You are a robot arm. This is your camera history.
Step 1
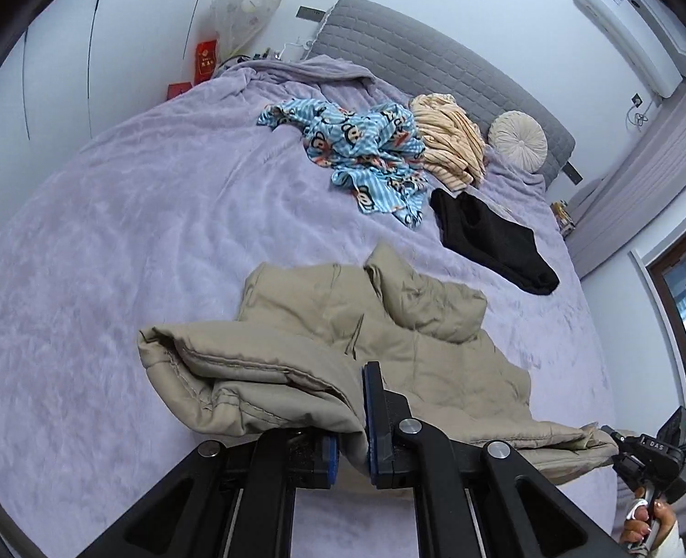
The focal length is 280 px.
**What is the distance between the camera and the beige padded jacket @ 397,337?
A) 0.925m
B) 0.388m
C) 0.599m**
B

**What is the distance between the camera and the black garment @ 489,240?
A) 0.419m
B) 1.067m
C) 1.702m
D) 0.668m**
D

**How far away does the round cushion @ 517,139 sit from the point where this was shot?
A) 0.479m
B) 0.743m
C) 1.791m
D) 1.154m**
D

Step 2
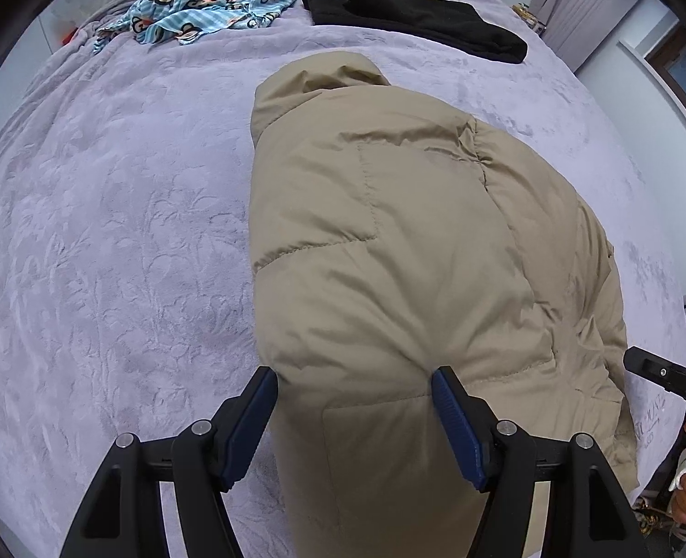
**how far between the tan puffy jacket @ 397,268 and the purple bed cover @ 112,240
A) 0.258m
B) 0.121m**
A

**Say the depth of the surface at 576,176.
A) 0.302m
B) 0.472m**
A

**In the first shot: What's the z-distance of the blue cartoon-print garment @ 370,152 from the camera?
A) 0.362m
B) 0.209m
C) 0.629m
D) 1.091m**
C

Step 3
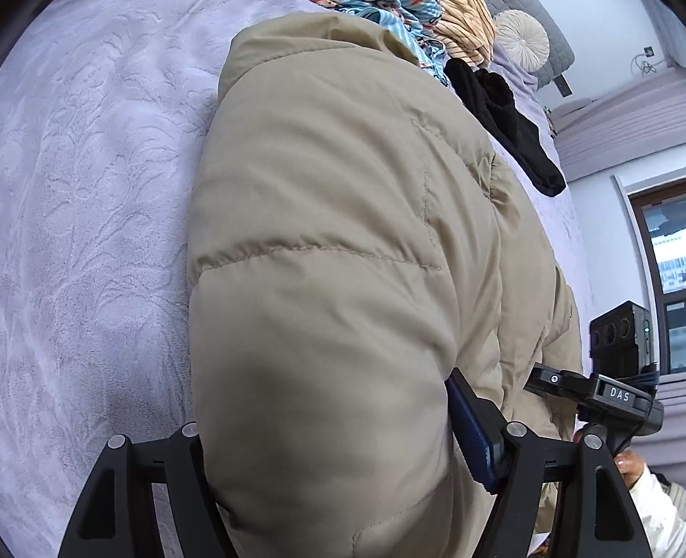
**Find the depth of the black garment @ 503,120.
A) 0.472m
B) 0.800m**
A

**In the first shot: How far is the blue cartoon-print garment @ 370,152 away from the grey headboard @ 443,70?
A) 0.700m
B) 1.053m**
B

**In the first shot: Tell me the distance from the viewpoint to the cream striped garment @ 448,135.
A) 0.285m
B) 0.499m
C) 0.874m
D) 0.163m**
C

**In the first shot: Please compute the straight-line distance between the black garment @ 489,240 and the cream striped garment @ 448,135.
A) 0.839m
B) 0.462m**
B

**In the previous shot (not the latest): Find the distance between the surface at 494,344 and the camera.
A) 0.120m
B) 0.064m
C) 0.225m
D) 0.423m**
A

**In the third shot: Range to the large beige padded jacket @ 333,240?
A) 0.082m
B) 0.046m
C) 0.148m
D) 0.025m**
A

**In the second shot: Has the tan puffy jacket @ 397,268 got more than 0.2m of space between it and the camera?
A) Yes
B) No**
B

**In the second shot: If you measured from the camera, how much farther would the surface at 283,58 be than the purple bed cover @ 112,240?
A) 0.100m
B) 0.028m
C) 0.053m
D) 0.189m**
A

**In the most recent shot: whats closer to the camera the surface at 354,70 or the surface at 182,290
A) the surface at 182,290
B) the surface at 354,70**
B

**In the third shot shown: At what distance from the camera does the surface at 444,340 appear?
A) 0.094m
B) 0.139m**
A

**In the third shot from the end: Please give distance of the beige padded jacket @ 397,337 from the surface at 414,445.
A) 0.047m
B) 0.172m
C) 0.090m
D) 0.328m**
D

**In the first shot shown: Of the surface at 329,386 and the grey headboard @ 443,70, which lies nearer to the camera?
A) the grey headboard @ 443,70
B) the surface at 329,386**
B

